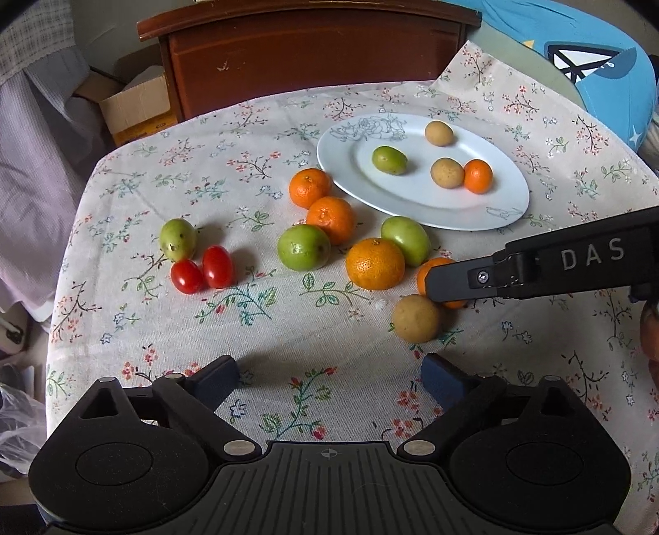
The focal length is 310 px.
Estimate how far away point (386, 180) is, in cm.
24.8
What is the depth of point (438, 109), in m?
0.348
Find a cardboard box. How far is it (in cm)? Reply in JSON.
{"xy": [136, 110], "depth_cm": 37.6}
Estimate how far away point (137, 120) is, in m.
0.389
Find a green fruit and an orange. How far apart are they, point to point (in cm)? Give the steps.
Green fruit: at (303, 246), depth ≈ 17.7 cm
Orange: at (374, 262), depth ≈ 17.0 cm
Difference across the image ≈ 4.1 cm
Depth difference = 17.7 − 17.0 = 0.7 cm
Straight-line distance = √(difference across the image² + depth difference²) = √(4.1² + 0.7²) = 4.2 cm
